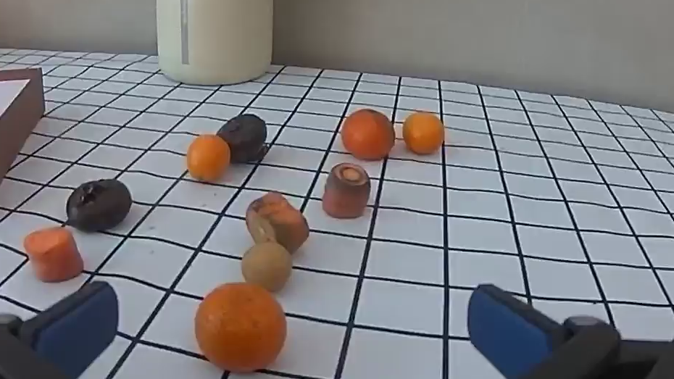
> Between saying the dark round fruit at (97,205) is on the photo's right and saying it is on the photo's left, which is the mistake, the second or the first?
A: the second B: the first
B
> Subtracting the camera distance of the dark round fruit at (97,205) from that of the small orange at (242,330), is the result positive or negative?
A: positive B: negative
B
> After rotating the frame by 180°, which direction from the small orange at (242,330), left or right, would you look to find the orange carrot stub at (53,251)?
A: right B: left
A
> Leave the rightmost of the two items and take the other. Which one gets taken, the small orange at (242,330) or the orange carrot stub?
A: the small orange B: the orange carrot stub
B
> If you slide a card upward over the picture from the bottom, which of the small orange at (242,330) or the dark round fruit at (97,205) disappears later?
A: the small orange B: the dark round fruit
B
